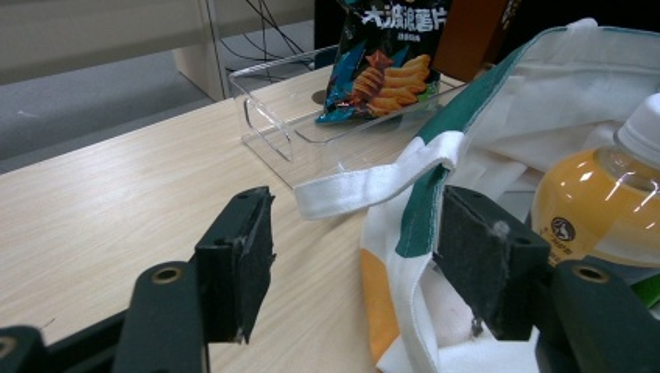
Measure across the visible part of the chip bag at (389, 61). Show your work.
True size ≈ 10.5 cm
Edges: (338, 54), (434, 68)
Size in pixels = √((434 − 338)² + (68 − 54)²) = 97 px
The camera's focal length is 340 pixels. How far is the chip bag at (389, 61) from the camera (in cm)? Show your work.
Distance from the camera = focal length × true size ÷ size in pixels = 340 × 10.5 ÷ 97 = 36.8 cm
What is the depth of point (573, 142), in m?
0.301
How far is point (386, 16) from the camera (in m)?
0.329
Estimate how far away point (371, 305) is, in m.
0.213
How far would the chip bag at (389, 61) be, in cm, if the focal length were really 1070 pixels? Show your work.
Distance from the camera = focal length × true size ÷ size in pixels = 1070 × 10.5 ÷ 97 = 115.8 cm
